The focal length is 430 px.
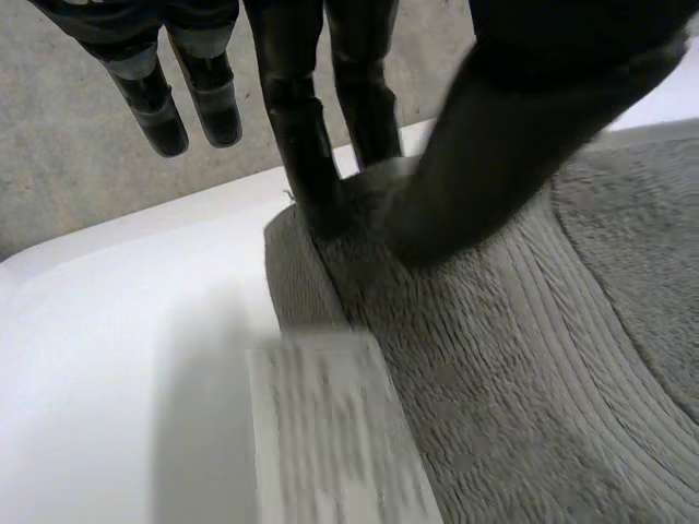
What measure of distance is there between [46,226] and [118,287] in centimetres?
29.9

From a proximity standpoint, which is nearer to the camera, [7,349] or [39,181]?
[7,349]

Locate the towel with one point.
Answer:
[513, 359]

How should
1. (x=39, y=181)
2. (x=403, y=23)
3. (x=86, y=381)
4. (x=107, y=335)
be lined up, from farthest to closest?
(x=403, y=23)
(x=39, y=181)
(x=107, y=335)
(x=86, y=381)

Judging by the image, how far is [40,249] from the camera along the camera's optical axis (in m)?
0.515

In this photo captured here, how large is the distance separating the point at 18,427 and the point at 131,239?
0.266 m

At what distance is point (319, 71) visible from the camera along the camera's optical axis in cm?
58.0

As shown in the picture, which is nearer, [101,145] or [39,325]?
[39,325]

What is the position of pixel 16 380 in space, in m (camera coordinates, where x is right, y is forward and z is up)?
(-0.198, 0.252, -0.068)

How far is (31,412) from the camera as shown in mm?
222

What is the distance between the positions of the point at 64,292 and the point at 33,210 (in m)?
0.257

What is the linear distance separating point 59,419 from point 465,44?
2.201 ft

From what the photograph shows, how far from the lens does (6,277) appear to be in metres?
0.444

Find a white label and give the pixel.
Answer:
(327, 436)

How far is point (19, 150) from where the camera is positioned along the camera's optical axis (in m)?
0.500

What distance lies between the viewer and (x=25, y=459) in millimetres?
194

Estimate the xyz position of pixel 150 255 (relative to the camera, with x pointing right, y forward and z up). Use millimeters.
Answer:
(-177, 377, 9)

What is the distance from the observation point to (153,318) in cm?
27.8

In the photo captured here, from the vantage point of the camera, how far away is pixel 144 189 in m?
0.563
